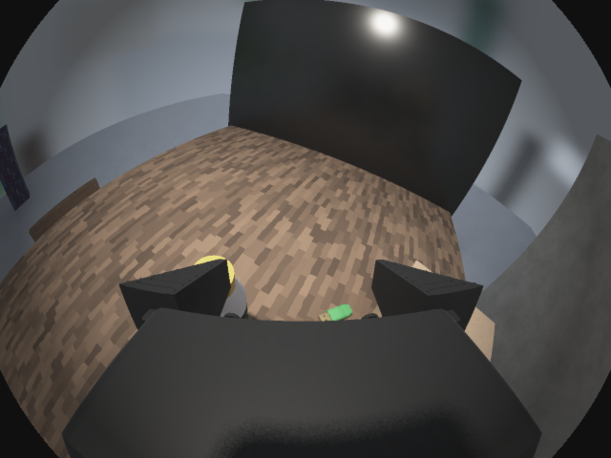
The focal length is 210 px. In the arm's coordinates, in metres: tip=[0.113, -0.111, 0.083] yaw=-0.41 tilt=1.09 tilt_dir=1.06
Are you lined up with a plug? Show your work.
Plug: pixel (336, 313)
Spot straight below the gripper: (277, 345)
Gap right in the image ≈ 0.065 m
Gap up in the image ≈ 0.038 m
Image right, in the arm's axes = (cos(yaw), sin(yaw)) = (cos(-0.41), sin(-0.41)) = (0.917, -0.399)
Image up, in the arm's axes = (-sin(yaw), cos(yaw)) = (0.399, 0.917)
Move = gap right × image right + gap up × image up = 0.065 × (0.917, -0.399) + 0.038 × (0.399, 0.917) = (0.075, 0.009) m
Target = tip + move = (0.113, -0.111) + (0.075, 0.009) = (0.188, -0.102) m
Distance to move = √(0.075² + 0.009²) = 0.076 m
Lined up (within 0.02 m)? 0.076 ≥ 0.02, so no
